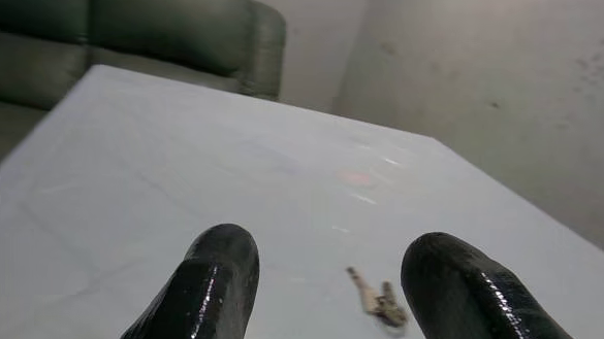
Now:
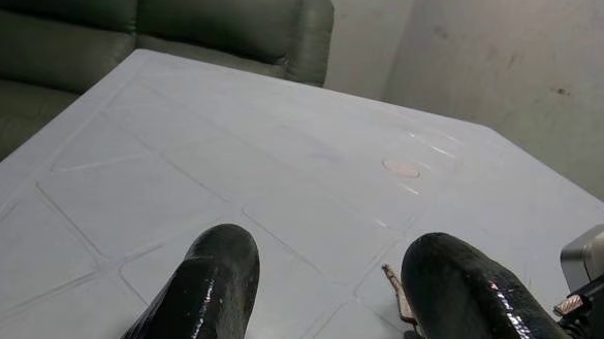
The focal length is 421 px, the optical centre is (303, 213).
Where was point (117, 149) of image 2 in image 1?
[92, 168]
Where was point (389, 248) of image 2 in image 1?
[353, 252]
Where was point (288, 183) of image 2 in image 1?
[257, 196]
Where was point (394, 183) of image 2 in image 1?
[353, 194]
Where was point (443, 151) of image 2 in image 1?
[394, 162]
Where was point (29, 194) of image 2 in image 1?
[16, 213]
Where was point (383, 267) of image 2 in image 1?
[348, 269]
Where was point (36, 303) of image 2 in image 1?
[43, 314]
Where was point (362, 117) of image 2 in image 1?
[319, 131]
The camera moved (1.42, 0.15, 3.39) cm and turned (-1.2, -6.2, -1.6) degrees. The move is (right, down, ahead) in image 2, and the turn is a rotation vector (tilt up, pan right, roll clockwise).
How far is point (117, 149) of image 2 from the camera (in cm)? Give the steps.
In image 1: (92, 168)
Lens distortion: small
Corrected for the turn = (92, 168) rotated by (1.2, 6.2, 1.6) degrees = (147, 156)
Shift in x = 147 - 117 = 30 px
Pixels from centre = 147 - 303 = -156 px
Depth = (focal length · move right - pixels from centre · move ahead) / shift = (421 · 1.42 - (-156) · 3.39) / 30 = (597.82 - (-528.84)) / 30 = 1126.66 / 30 = 37.6 cm
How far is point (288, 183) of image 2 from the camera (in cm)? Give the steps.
In image 1: (257, 196)
Lens distortion: small
Corrected for the turn = (257, 196) rotated by (1.2, 6.2, 1.6) degrees = (303, 187)
Shift in x = 303 - 288 = 15 px
Pixels from centre = 303 - 303 = 0 px
Depth = (focal length · move right - pixels from centre · move ahead) / shift = (421 · 1.42 - 0 · 3.39) / 15 = (597.82 - 0) / 15 = 597.82 / 15 = 39.9 cm
